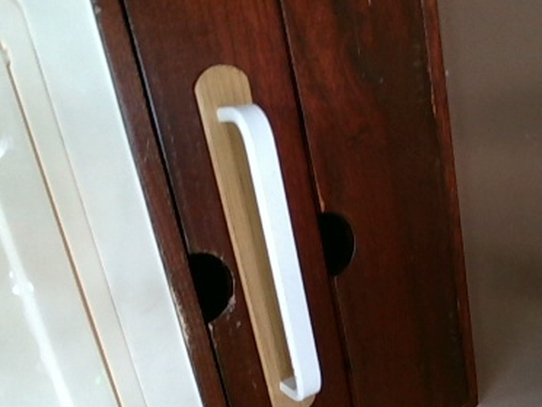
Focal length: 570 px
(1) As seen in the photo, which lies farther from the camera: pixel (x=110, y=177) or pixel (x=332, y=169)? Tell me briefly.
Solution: Pixel (x=332, y=169) is further away.
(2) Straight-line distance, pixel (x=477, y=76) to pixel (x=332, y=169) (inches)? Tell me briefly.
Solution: About 4.2 inches.
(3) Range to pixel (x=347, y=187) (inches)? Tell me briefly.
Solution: Pixel (x=347, y=187) sits about 13.5 inches away.
